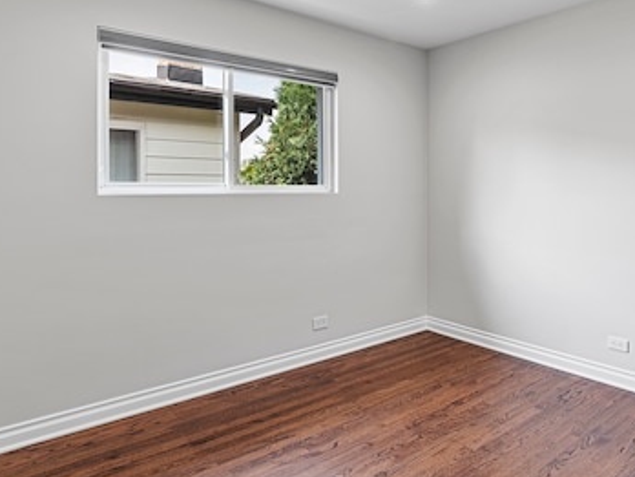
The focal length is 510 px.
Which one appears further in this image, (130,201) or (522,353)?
(522,353)

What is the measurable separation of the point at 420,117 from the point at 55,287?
2895 millimetres

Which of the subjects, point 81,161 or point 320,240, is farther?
point 320,240

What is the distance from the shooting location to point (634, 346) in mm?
2988

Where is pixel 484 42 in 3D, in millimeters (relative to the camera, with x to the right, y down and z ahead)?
(1317, -1539, 3742)

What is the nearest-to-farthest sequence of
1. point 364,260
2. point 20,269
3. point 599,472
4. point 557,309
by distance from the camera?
point 599,472 → point 20,269 → point 557,309 → point 364,260

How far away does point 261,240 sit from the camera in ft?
11.6

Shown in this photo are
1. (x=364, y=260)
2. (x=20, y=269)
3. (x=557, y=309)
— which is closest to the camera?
(x=20, y=269)

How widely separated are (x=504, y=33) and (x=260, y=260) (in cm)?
245

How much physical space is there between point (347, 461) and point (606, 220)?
211 centimetres

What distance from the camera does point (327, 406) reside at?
3097 millimetres

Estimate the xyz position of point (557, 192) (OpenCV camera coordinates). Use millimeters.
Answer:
(1672, -315, 3334)

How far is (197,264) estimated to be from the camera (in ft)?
10.8

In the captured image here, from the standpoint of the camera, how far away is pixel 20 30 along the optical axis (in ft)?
8.70

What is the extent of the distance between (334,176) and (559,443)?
89.3 inches

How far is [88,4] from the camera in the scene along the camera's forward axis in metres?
2.81

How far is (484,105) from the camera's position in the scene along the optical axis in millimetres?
3786

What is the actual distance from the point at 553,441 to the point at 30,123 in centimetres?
303

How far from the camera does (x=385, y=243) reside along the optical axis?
4167 mm

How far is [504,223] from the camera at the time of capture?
12.3 feet

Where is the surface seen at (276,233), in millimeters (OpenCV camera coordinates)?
(-255, -53, 3600)

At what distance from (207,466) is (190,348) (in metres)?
0.89

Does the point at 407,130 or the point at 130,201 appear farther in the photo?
the point at 407,130
